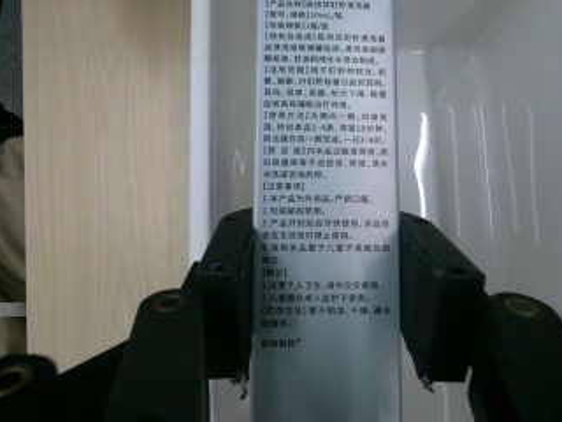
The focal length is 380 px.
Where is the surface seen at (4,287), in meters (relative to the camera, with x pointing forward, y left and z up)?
(0.356, 0.260, -0.072)

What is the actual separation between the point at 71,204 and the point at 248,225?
0.228 m

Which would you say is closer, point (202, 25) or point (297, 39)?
point (297, 39)

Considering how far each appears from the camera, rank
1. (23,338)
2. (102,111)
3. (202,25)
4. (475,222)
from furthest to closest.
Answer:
(23,338)
(102,111)
(475,222)
(202,25)

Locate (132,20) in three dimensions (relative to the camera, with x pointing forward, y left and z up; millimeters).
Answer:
(285, 111, 143)

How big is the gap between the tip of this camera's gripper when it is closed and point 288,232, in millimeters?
21

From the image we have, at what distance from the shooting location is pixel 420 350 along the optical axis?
8.0cm

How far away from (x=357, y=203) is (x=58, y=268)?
0.250m

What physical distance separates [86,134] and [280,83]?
0.230 meters

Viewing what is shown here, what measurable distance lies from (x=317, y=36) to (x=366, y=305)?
0.069 m

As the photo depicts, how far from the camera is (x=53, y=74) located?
28.3 centimetres

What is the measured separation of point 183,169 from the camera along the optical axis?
27.1cm

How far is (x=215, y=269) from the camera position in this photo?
0.242 ft

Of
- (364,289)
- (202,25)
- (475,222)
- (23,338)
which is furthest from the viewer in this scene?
(23,338)

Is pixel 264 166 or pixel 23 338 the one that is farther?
pixel 23 338

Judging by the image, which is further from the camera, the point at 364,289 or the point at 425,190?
the point at 425,190

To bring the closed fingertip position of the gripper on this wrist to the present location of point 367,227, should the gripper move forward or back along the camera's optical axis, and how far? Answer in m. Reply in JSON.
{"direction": "back", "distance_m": 0.019}

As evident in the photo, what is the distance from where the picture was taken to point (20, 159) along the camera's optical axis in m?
0.365

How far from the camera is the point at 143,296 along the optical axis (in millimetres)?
264

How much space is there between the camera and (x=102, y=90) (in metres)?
0.280

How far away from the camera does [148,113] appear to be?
0.277 meters

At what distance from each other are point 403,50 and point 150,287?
243 mm

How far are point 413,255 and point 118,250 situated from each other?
23.3 centimetres

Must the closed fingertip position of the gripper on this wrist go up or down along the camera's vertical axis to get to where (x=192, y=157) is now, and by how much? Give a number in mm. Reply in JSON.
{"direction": "up", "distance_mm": 28}

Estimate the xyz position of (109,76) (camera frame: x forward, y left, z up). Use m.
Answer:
(0.281, 0.126, 0.099)

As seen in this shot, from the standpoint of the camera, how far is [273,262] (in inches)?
3.61

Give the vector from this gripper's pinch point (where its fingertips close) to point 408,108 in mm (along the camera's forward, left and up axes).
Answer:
(155, -80, 81)
